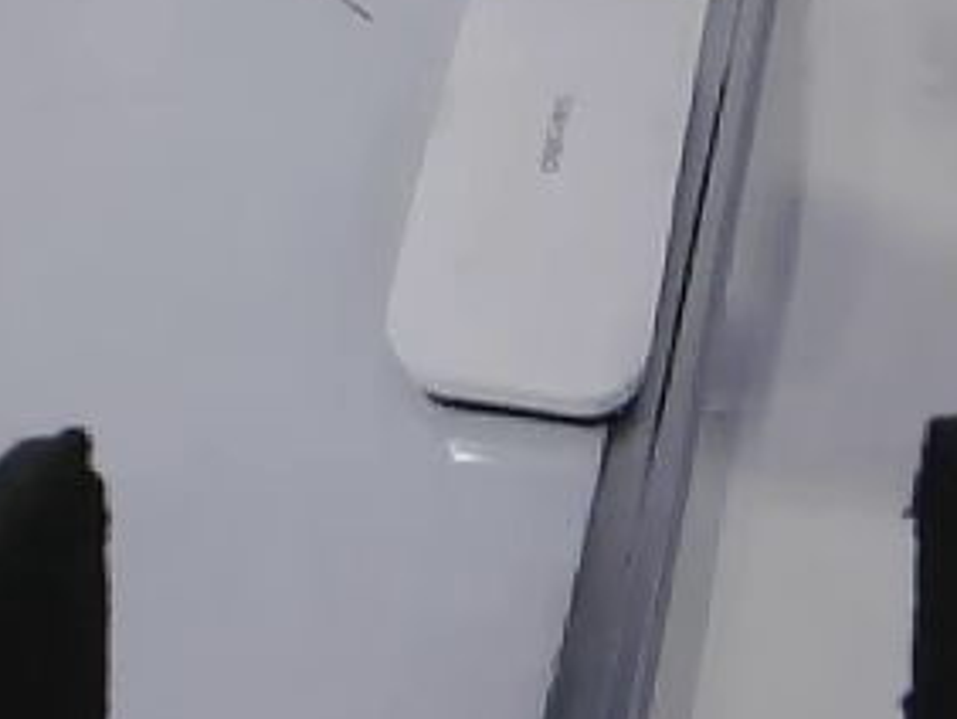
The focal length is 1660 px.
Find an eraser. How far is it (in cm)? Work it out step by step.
Position in the image: (544, 181)
Opposite edges: (421, 163), (672, 205)
Apparent size = √((672 - 421)² + (205 - 163)²) = 254 px
True size ≈ 6.0 cm
Depth = focal length · true size / apparent size = 1660 · 6.0 / 254 = 39.2 cm
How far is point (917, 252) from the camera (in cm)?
41.7
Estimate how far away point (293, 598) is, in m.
0.365
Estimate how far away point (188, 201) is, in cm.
42.4
